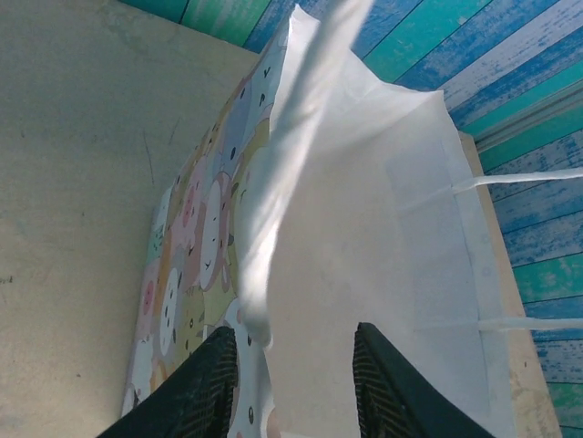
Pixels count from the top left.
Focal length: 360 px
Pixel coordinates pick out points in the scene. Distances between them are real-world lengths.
> Measure the spot at pixel column 174, row 159 to the spot at pixel column 406, row 25, straight line.
Approximately 40.5 centimeters
> Measure the spot at pixel column 147, row 132 to the spot at pixel column 229, row 176, straight line.
Approximately 28.8 centimeters
> Measure the spot at pixel column 35, row 394 to the spot at pixel column 109, row 197, straight line.
Approximately 17.3 centimeters
> does the spot at pixel column 229, row 176 sit further than 7 centimeters away from the lens
Reply YES or NO.
YES
> Depth estimate for the spot at pixel column 97, row 105, please.
Approximately 36.6 centimeters
